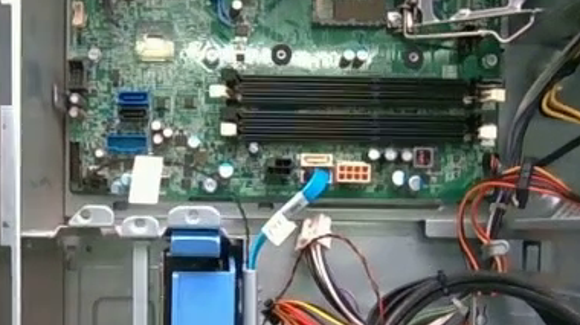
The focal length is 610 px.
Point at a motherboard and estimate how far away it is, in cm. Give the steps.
Position in the image: (249, 48)
Edge pixels: (71, 34), (497, 38)
Size in the image = sqrt((497 - 71)^2 + (38 - 34)^2) = 426 px
Real size ≈ 24.1 cm
Depth = focal length * real size / size in the image = 610 * 24.1 / 426 = 34.5 cm
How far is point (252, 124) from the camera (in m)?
0.337
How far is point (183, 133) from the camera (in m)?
0.342
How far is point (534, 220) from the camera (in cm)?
29.5
